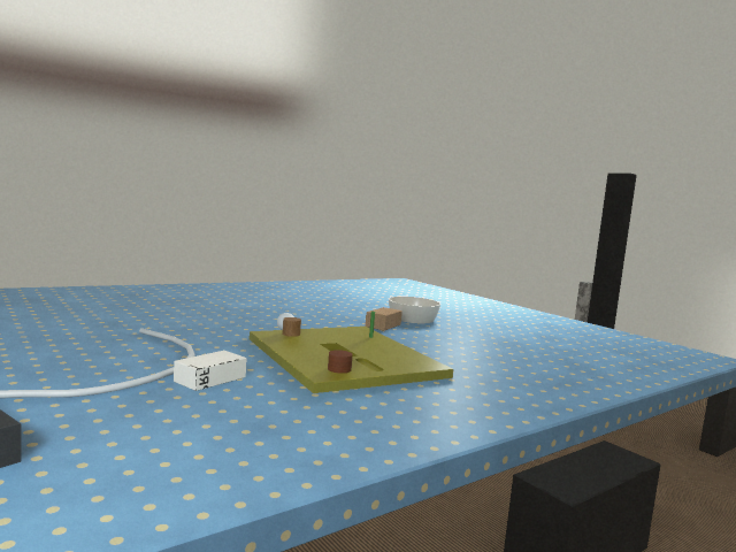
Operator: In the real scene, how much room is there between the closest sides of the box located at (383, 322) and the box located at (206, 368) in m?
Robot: 0.291
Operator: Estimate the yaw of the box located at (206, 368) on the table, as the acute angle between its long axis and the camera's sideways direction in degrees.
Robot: 54
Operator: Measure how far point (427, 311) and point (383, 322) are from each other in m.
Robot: 0.098
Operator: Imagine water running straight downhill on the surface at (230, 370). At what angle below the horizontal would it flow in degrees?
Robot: 90
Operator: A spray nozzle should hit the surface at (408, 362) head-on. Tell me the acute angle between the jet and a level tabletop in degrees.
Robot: 90
